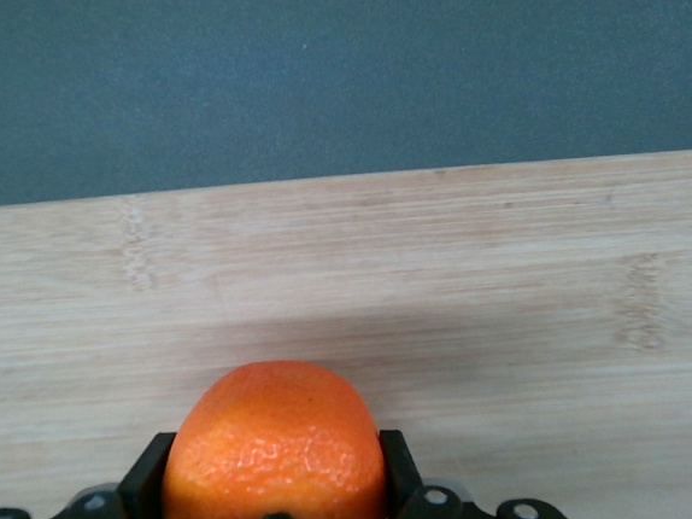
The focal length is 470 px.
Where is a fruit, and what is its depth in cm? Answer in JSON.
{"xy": [273, 489], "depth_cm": 11.5}
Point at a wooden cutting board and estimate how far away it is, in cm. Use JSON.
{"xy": [503, 307], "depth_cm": 17.0}
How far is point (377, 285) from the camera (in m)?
0.170
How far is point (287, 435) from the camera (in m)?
0.120
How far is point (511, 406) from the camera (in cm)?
17.6
